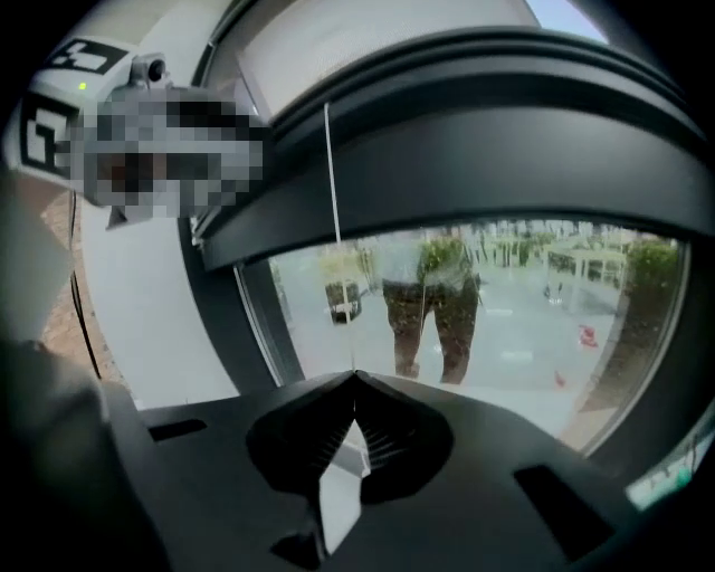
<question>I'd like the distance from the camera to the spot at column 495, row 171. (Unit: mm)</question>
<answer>64</answer>
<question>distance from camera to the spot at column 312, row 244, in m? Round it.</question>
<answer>0.15</answer>
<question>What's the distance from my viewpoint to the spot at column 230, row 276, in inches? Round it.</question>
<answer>15</answer>
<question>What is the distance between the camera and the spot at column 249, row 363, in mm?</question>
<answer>416</answer>
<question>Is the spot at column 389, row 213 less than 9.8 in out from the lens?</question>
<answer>Yes.</answer>
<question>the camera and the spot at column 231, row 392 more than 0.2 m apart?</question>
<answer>Yes.</answer>
